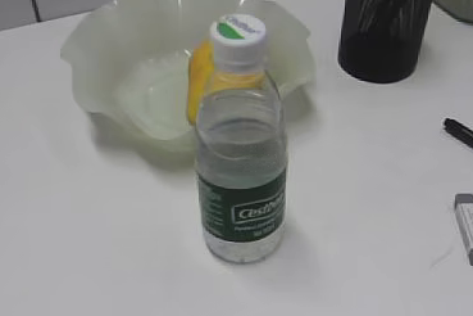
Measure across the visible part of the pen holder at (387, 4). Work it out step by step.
Physical size ≈ 7.3 cm
Edges: (344, 16), (424, 27)
Size in pixels = √((424 - 344)² + (27 - 16)²) = 81 px
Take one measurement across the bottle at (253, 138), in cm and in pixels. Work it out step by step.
Physical size ≈ 5.3 cm
Edges: (198, 138), (285, 138)
Size in pixels = 285 - 198 = 87 px
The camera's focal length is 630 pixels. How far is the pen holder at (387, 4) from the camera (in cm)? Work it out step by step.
Distance from the camera = focal length × physical size / size in pixels = 630 × 7.3 / 81 = 56.8 cm
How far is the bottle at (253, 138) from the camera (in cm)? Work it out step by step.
Distance from the camera = focal length × physical size / size in pixels = 630 × 5.3 / 87 = 38.4 cm
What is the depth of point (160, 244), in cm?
46.1
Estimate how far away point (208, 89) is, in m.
0.37
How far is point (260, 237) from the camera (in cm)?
43.2
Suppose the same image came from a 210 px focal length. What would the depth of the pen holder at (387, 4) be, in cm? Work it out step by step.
Distance from the camera = focal length × physical size / size in pixels = 210 × 7.3 / 81 = 18.9 cm
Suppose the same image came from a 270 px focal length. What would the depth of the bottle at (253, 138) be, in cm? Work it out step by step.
Distance from the camera = focal length × physical size / size in pixels = 270 × 5.3 / 87 = 16.4 cm
